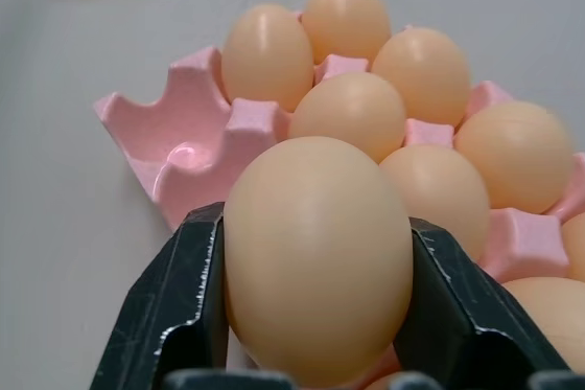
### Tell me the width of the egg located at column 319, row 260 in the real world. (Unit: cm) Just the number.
3.4

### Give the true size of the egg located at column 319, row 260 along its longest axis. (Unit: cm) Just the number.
4.8

